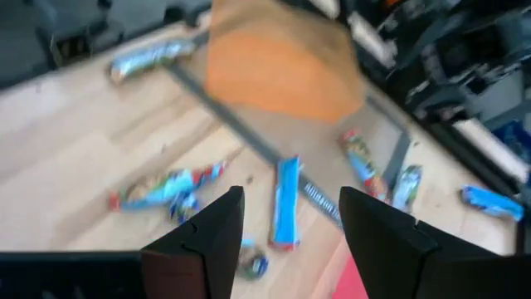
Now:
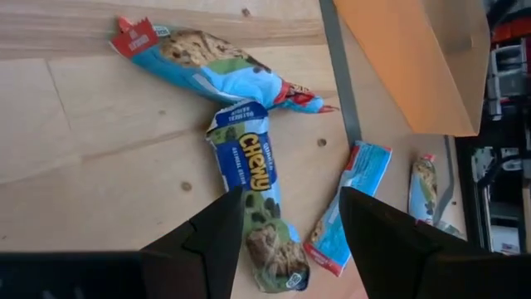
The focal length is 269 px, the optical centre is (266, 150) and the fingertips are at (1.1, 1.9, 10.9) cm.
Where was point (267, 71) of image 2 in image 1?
[180, 174]
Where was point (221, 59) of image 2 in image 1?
[156, 184]
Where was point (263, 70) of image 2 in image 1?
[178, 175]
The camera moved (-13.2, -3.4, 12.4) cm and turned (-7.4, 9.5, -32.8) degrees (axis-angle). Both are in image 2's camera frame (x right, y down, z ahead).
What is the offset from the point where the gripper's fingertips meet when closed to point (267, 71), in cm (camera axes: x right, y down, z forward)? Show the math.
Match in image 1: (180, 174)
Lens distortion: small
Without the rotation = (180, 174) rotated by (7.4, -9.5, 32.8) degrees = (140, 74)
Shift in x = 140 - 267 = -127 px
Pixels from centre = 140 - 266 = -126 px
Depth = (focal length * move right - pixels from centre * move ahead) / shift = (269 * (-13.2) - (-126) * 12.4) / (-127) = (-3550.8 - (-1562.4)) / (-127) = -1988.4 / (-127) = 15.7 cm
Right of the camera = (x - centre x) * depth / focal length = (267 - 266) * 15.7 / 269 = 0.1 cm
Down from the camera = (y - centre y) * depth / focal length = (71 - 150) * 15.7 / 269 = -4.6 cm
From the fingertips = (right, down, depth) - fingertips = (0.1, -4.6, 15.7) - (1.1, 1.9, 10.9) = (-1.0, -6.5, 4.8) cm
Between the fingers? no
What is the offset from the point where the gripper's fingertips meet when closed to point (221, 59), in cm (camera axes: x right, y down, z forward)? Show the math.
Match in image 1: (156, 184)
Lens distortion: small
Without the rotation = (156, 184) rotated by (7.4, -9.5, 32.8) degrees = (110, 68)
Shift in x = 110 - 221 = -111 px
Pixels from centre = 110 - 266 = -156 px
Depth = (focal length * move right - pixels from centre * move ahead) / shift = (269 * (-13.2) - (-156) * 12.4) / (-111) = (-3550.8 - (-1934.4)) / (-111) = -1616.4 / (-111) = 14.6 cm
Right of the camera = (x - centre x) * depth / focal length = (221 - 266) * 14.6 / 269 = -2.4 cm
Down from the camera = (y - centre y) * depth / focal length = (59 - 150) * 14.6 / 269 = -4.9 cm
From the fingertips = (right, down, depth) - fingertips = (-2.4, -4.9, 14.6) - (1.1, 1.9, 10.9) = (-3.5, -6.8, 3.7) cm
Between the fingers? no
